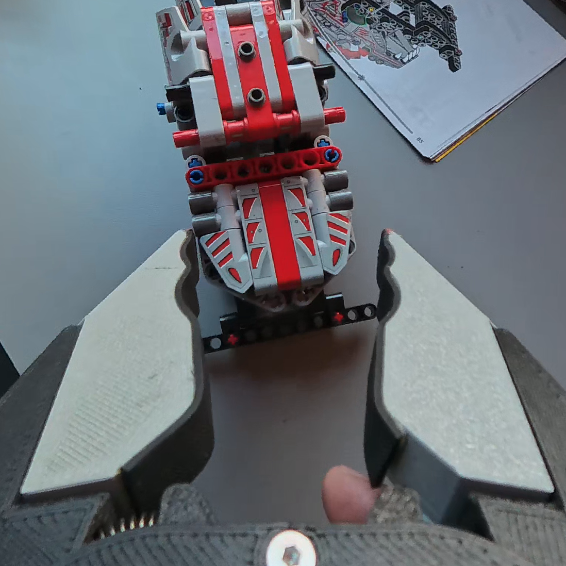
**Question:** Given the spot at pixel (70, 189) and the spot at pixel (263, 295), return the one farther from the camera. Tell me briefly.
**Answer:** The spot at pixel (70, 189) sits farther back.

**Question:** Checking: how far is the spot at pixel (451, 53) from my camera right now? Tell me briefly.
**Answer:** The spot at pixel (451, 53) sits about 246 millimeters away.

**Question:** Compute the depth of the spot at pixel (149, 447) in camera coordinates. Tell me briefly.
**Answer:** Estimated at 67 millimeters.

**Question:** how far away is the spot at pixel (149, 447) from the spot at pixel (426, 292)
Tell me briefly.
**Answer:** I'd say 71 millimeters.

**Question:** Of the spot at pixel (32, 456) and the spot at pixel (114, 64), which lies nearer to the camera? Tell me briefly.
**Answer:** Should be the spot at pixel (32, 456).

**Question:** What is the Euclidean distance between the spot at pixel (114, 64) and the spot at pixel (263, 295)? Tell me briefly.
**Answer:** roughly 177 millimeters

